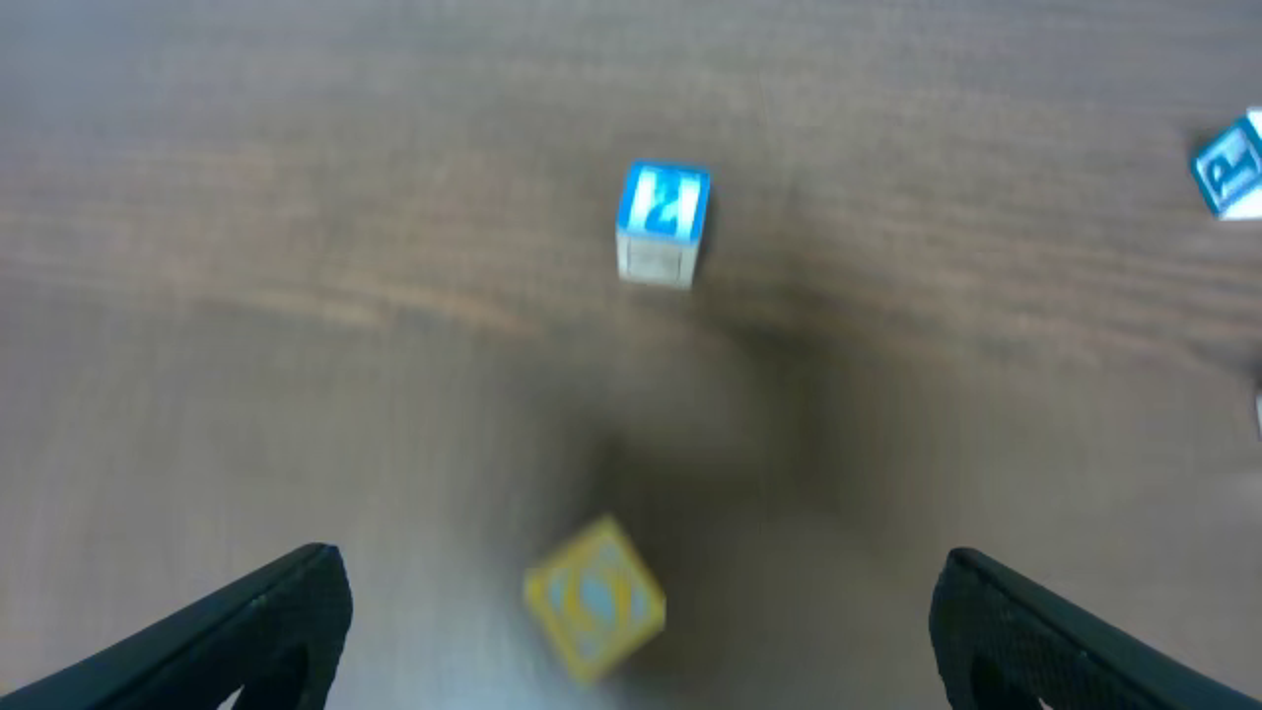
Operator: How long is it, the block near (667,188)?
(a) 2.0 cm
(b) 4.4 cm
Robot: (b)
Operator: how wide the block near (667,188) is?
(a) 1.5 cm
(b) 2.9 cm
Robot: (b)
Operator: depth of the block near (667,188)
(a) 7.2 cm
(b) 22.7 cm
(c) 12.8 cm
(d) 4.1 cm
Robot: (b)
